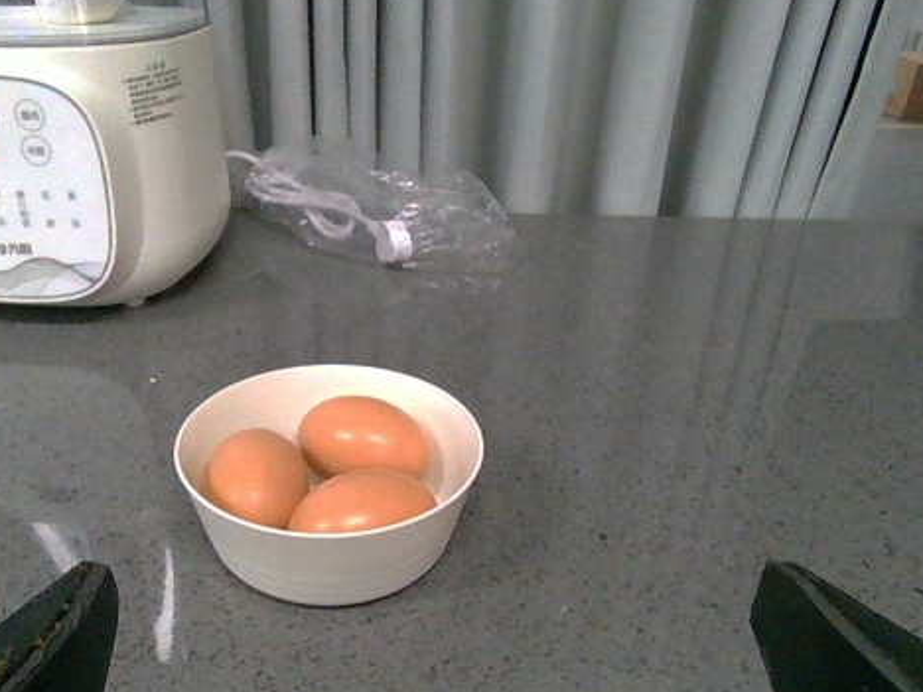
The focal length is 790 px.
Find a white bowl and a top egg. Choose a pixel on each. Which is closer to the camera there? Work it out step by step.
White bowl: at (296, 566), depth ~ 27.2 cm
Top egg: at (352, 432), depth ~ 32.6 cm
Comparison: 27.2 < 32.6
Closer: white bowl
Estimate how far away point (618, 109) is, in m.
0.69
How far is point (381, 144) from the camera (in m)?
0.70
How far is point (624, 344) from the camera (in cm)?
48.9
